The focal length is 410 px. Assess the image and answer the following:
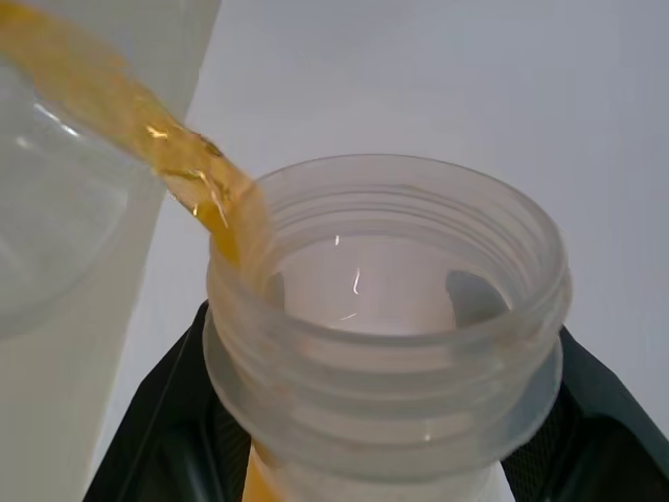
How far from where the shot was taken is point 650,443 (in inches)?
2.27

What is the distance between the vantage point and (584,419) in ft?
0.204

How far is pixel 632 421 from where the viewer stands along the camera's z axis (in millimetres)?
60

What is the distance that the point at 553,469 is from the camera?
64 millimetres

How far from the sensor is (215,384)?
0.067 m

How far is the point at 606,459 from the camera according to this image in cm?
6.2

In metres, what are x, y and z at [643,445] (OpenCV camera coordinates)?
(0.044, 0.028, 0.058)

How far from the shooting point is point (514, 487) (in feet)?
0.236

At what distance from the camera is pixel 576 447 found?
0.209 feet

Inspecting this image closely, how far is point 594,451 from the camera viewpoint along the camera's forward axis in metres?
0.063
